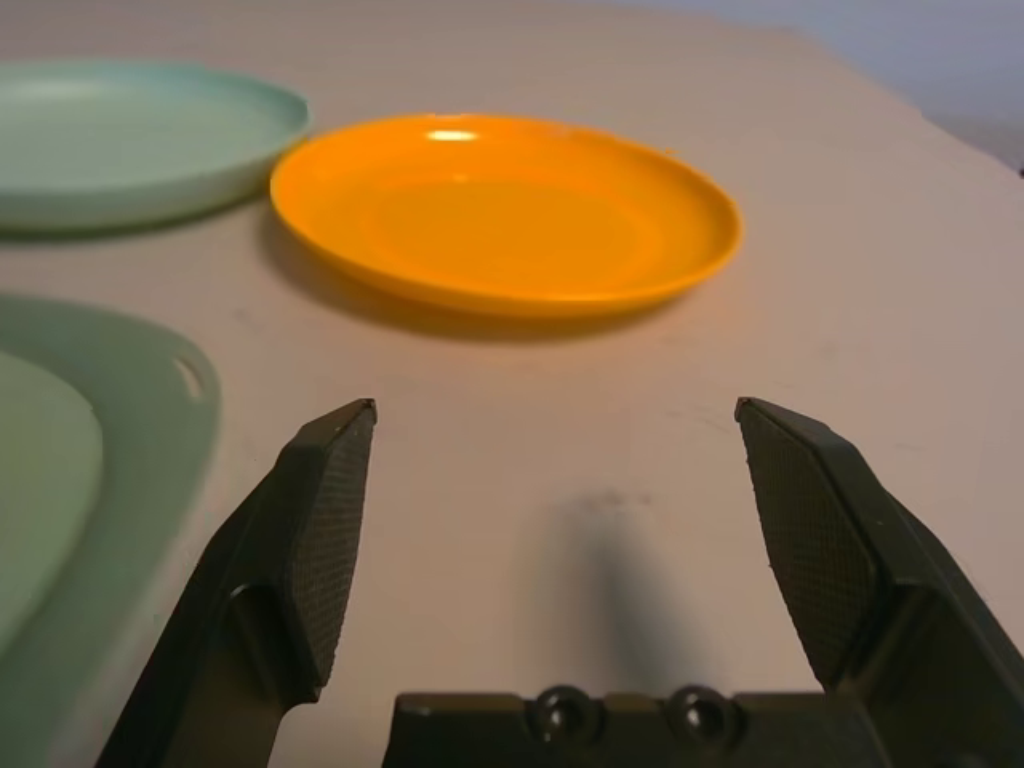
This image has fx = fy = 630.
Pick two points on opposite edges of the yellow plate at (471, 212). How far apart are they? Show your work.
Physical size ≈ 17.9 cm
Edges: (273, 194), (740, 237)
Size in the image = √((740 - 273)² + (237 - 194)²) = 469 px
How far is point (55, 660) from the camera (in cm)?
12.2
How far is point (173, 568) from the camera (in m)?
0.139
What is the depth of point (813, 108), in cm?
46.8
